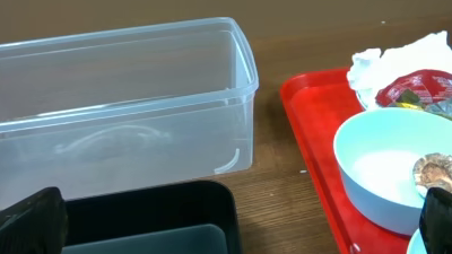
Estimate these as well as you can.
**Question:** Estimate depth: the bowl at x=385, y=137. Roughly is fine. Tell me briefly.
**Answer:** About 35 cm.

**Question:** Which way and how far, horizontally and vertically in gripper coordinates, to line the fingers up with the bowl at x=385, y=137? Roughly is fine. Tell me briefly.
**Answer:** Shift 13 cm right and 14 cm down.

